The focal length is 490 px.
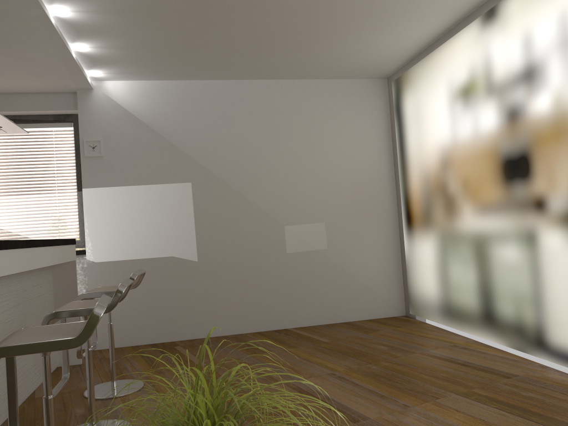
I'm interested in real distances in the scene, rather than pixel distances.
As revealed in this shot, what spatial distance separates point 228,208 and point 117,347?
1816 millimetres

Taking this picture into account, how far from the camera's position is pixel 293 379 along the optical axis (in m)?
3.56

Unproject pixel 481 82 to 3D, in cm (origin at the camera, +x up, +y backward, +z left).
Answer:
(105, -395, -158)

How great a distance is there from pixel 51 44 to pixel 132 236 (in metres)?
2.00

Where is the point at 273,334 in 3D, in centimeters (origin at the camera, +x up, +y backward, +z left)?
(-126, -511, 11)

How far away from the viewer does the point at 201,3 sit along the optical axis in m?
3.55

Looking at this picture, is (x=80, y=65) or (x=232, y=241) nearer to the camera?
(x=80, y=65)

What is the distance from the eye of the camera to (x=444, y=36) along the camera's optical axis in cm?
449

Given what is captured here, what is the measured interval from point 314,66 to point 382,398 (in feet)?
11.2

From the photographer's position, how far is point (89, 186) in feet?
16.5

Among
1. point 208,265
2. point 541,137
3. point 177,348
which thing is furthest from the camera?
point 208,265

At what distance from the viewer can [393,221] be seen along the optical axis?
223 inches

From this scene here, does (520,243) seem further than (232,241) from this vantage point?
No

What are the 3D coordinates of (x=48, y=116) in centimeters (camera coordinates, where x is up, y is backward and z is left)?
(103, -524, 251)

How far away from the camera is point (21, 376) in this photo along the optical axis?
3474 mm

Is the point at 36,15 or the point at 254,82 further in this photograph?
the point at 254,82

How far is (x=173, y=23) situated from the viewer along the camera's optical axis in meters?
3.85

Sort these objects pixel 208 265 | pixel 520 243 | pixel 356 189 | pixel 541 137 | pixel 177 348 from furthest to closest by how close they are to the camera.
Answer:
pixel 356 189
pixel 208 265
pixel 177 348
pixel 520 243
pixel 541 137

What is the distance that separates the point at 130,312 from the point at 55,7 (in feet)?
9.64

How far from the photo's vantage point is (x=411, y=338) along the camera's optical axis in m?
4.55

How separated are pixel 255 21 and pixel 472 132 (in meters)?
2.00

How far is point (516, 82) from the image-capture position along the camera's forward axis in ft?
11.6

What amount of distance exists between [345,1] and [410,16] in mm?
680
